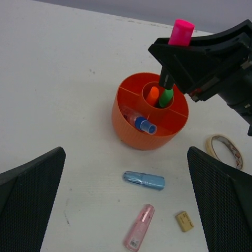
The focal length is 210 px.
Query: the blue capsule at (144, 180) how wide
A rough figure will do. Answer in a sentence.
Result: It measures about 1 in.
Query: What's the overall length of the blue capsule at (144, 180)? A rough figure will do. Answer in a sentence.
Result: I'd guess 3 in.
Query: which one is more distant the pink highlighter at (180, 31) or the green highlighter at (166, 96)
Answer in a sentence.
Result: The more distant is the green highlighter.
